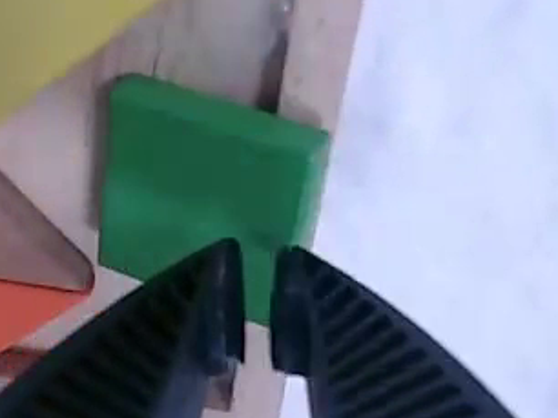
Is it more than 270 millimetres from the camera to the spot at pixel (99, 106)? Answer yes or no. no
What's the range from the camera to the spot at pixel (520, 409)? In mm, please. 178 millimetres
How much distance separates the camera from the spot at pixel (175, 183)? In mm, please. 140 millimetres
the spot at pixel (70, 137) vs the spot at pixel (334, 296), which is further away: the spot at pixel (70, 137)
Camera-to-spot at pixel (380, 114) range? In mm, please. 142 millimetres
